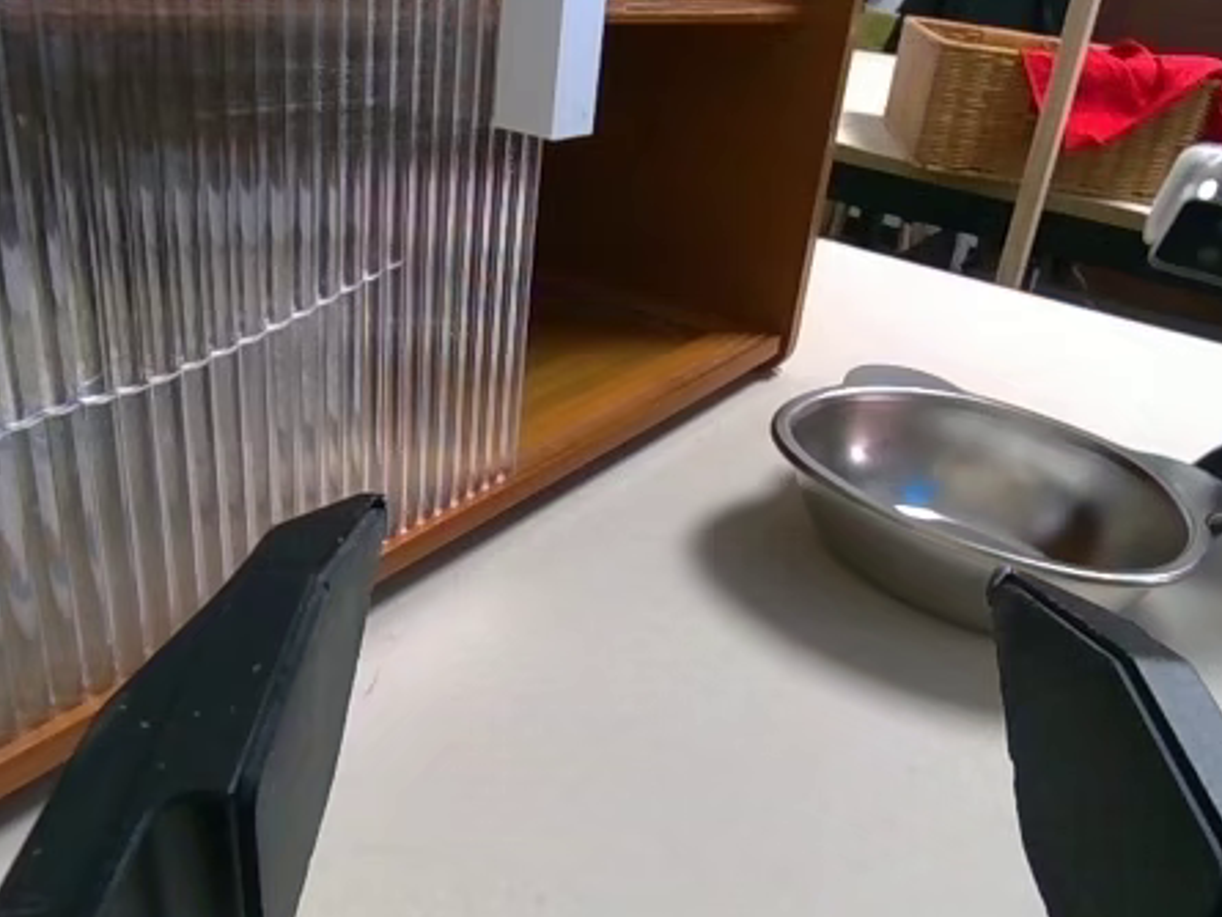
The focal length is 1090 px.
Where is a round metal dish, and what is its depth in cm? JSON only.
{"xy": [984, 473], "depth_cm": 41.1}
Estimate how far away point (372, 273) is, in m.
0.274
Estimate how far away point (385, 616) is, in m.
0.320
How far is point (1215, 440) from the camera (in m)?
0.522
